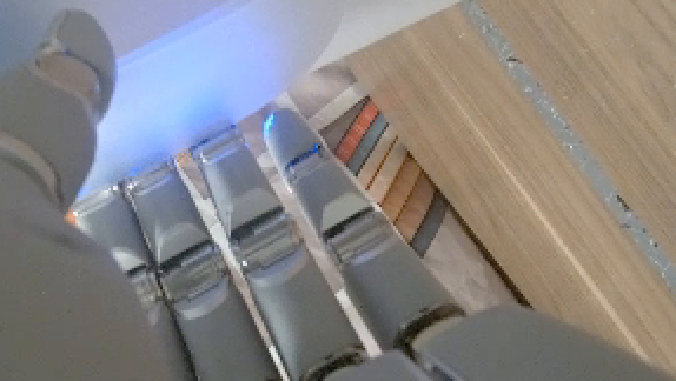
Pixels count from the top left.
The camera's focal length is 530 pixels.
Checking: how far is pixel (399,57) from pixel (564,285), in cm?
24.7cm
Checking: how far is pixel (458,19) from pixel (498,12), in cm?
4.5cm
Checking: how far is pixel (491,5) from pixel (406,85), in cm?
18.2cm
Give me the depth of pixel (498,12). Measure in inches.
14.9in
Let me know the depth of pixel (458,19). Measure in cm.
41.9cm
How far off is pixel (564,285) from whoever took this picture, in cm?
52.7cm
